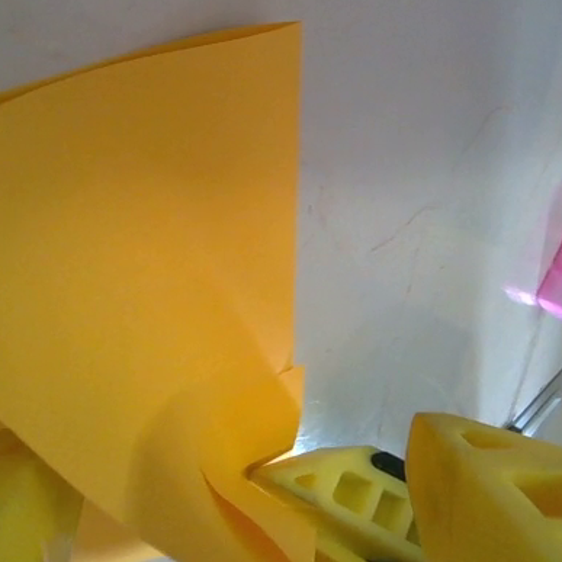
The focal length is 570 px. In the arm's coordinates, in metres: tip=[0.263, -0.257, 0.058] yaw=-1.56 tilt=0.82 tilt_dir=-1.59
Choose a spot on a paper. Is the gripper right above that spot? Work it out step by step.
Paper: at (84, 246)
Where the gripper would land: (115, 349)
Offset right in the picture ≈ -0.002 m
Offset up in the picture ≈ 0.024 m
Picture right, in the arm's axes = (cos(yaw), sin(yaw)) = (cos(-1.56), sin(-1.56)) = (0.011, -1.000)
Picture up, in the arm's axes = (-sin(yaw), cos(yaw)) = (1.000, 0.011)
Move = offset right · picture right + offset up · picture up = -0.002 · (0.011, -1.000) + 0.024 · (1.000, 0.011) = (0.024, 0.002) m
New position = tip + move = (0.263, -0.257) + (0.024, 0.002) = (0.287, -0.255) m
Length of the move = √(0.024² + 0.002²) = 0.024 m
Lined up (within 0.02 m)? 0.024 ≥ 0.02, so no
